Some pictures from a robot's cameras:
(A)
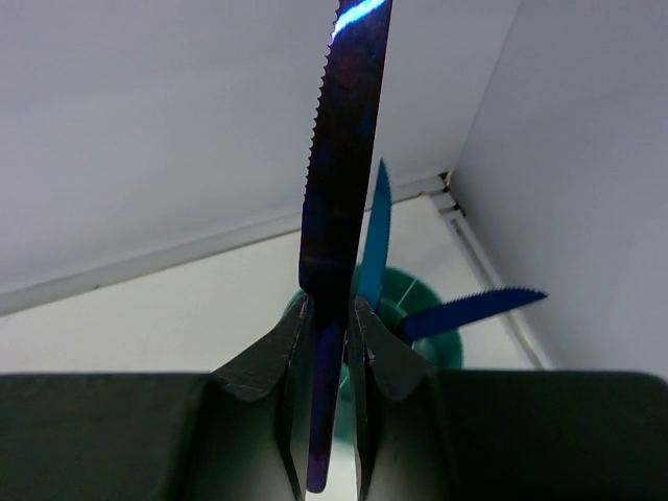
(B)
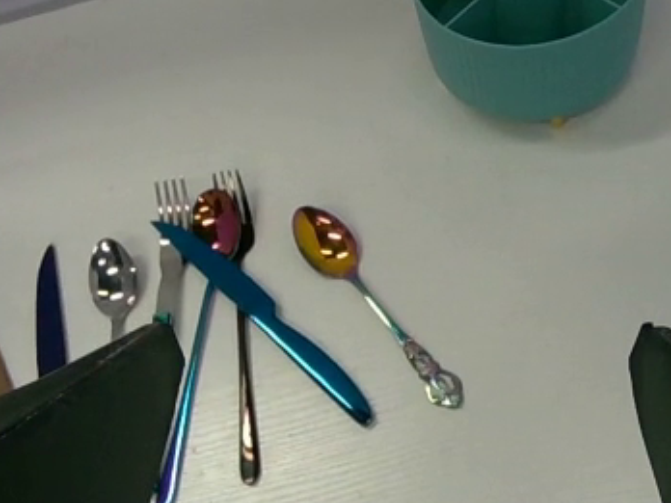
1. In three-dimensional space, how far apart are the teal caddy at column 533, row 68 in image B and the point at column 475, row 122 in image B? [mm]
81
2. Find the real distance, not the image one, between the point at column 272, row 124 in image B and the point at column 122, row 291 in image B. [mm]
162
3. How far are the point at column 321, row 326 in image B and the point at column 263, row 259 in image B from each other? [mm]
67
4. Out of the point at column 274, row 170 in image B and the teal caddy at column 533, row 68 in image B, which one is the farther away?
point at column 274, row 170 in image B
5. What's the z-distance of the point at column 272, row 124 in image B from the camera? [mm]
570
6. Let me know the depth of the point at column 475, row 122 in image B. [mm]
525
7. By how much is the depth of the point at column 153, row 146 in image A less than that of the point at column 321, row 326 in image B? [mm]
126
